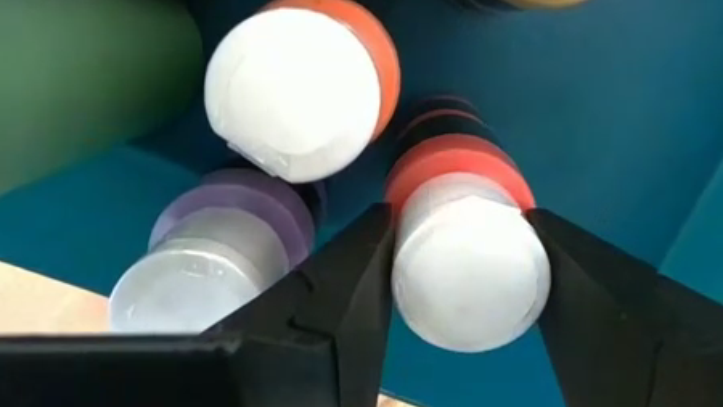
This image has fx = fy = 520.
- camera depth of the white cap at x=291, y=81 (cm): 7.7
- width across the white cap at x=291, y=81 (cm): 2.6
